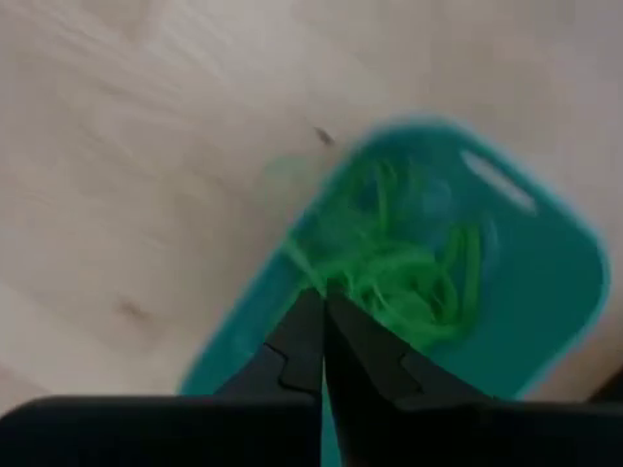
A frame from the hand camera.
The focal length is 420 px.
The spot at pixel (x=277, y=73) sits 18.5 cm from the camera.
The spot at pixel (x=569, y=318) and the spot at pixel (x=116, y=108) differ in depth, and the closer of them is the spot at pixel (x=569, y=318).
The distance from the spot at pixel (x=569, y=318) to the spot at pixel (x=116, y=108) is 20.4 cm.
In camera coordinates, the spot at pixel (x=358, y=251) has a depth of 19.2 cm.
The distance between the lens and the spot at pixel (x=239, y=215) is 20.0 cm.
The 3D distance between the spot at pixel (x=358, y=251) and the spot at pixel (x=255, y=253) comes to 5.1 cm.
